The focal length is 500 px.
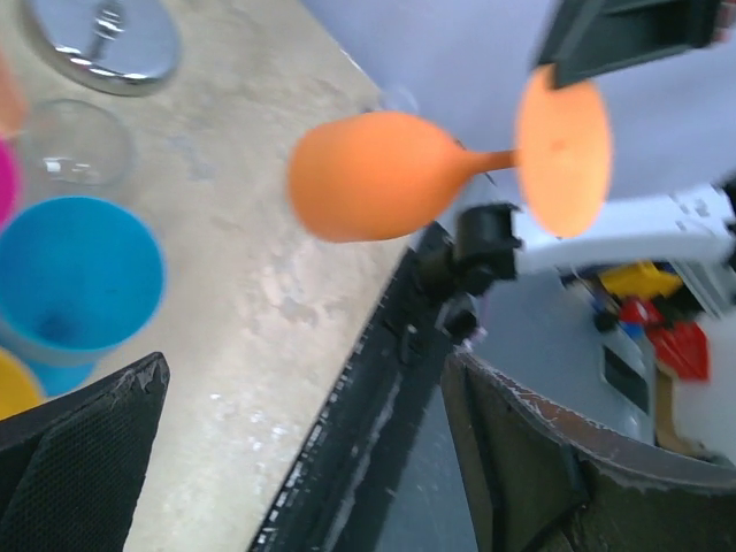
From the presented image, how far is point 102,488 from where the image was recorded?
0.10m

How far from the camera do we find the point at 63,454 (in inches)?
3.46

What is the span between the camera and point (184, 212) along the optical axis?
1.549 feet

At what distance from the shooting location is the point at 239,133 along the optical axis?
21.69 inches

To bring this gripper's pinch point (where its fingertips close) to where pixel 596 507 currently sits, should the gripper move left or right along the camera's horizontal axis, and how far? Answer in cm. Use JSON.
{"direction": "right", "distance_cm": 5.0}

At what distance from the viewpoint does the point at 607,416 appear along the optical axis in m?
0.82

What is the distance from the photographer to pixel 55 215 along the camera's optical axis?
253 mm

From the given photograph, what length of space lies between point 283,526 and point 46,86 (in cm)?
44.4

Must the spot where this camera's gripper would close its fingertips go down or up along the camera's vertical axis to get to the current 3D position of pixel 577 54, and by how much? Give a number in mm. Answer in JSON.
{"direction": "up", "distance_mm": 116}

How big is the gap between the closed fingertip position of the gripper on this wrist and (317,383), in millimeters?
366

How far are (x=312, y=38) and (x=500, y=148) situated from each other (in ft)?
1.11

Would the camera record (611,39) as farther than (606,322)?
No

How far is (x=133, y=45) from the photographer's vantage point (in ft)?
1.57

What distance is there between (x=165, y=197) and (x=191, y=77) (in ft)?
0.52

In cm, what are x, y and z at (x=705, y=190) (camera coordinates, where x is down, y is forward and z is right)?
(-8.3, 49.4, 32.6)

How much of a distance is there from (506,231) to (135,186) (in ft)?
1.23

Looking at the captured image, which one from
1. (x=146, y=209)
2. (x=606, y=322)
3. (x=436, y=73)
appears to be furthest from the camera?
(x=606, y=322)

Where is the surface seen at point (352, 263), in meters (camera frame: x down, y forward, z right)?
(-0.014, 0.591, -0.020)

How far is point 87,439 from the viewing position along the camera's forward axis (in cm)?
9.7

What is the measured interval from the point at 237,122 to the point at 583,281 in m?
0.65

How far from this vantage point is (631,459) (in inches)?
2.98

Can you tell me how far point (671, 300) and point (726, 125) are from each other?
35.05 inches

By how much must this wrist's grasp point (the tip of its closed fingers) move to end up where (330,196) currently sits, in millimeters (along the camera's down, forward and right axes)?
(-73, 143, -6)

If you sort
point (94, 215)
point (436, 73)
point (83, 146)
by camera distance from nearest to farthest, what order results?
1. point (94, 215)
2. point (83, 146)
3. point (436, 73)

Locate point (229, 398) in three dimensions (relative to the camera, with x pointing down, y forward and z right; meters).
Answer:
(0.110, 0.436, -0.125)

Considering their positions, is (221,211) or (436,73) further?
(436,73)

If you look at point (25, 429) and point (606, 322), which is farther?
point (606, 322)
